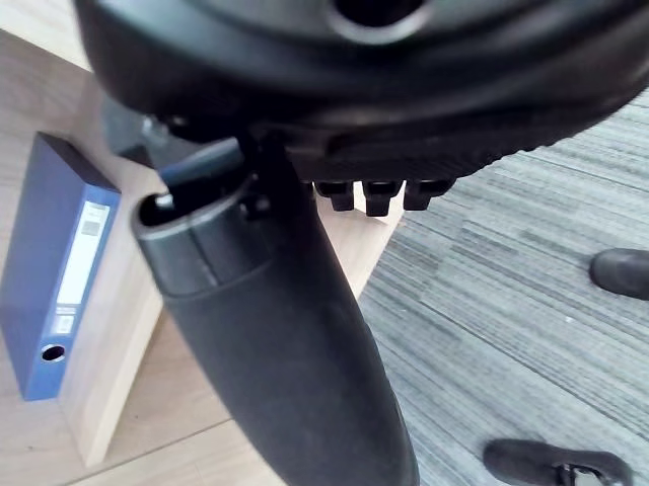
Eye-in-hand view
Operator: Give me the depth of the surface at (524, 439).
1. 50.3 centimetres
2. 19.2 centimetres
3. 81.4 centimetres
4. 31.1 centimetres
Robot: 1
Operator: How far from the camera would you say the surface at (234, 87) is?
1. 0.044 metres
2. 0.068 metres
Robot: 1
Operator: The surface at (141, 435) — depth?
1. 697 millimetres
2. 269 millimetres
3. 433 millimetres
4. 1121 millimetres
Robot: 3
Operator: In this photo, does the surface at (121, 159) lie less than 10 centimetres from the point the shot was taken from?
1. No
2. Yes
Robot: 1
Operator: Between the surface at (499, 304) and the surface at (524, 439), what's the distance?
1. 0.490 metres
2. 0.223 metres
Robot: 2
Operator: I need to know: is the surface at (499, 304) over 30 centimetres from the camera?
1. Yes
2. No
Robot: 1
